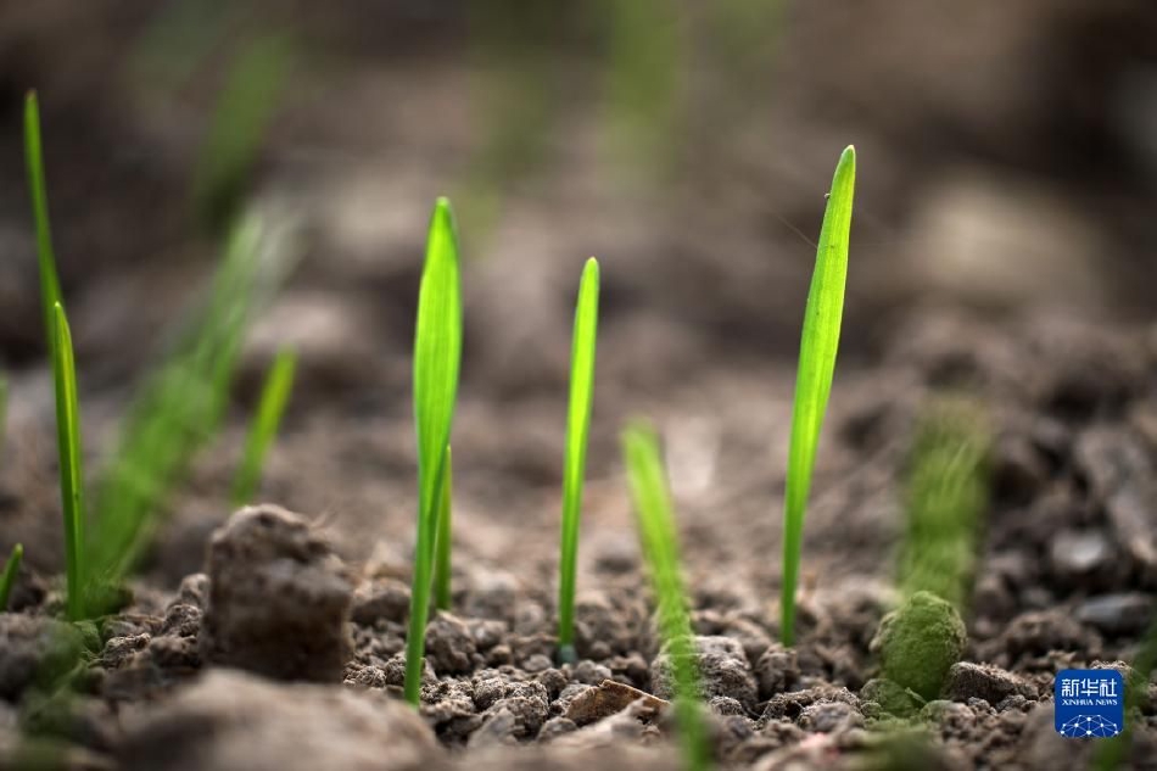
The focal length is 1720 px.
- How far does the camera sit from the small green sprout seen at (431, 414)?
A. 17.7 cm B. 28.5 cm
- A. 17.7 cm
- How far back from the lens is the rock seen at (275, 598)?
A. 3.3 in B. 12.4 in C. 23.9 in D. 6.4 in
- D. 6.4 in
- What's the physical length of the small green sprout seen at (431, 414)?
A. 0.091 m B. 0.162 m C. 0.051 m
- C. 0.051 m
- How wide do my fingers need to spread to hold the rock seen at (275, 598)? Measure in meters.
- 0.014 m
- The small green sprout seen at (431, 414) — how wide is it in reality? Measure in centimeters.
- 0.4 cm
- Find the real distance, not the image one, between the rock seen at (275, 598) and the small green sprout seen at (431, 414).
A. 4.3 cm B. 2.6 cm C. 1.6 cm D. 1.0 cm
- B. 2.6 cm
